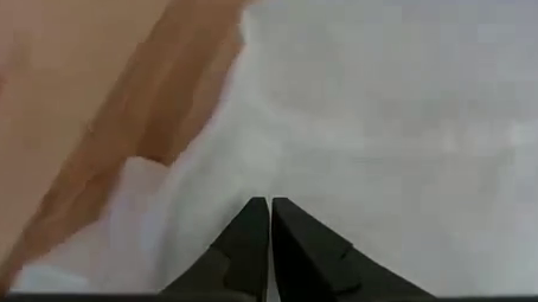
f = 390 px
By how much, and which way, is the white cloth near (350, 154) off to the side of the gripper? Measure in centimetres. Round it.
Roughly 3 centimetres right for the white cloth near (350, 154).

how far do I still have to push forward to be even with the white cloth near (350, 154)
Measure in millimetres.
Looks like 35 millimetres.

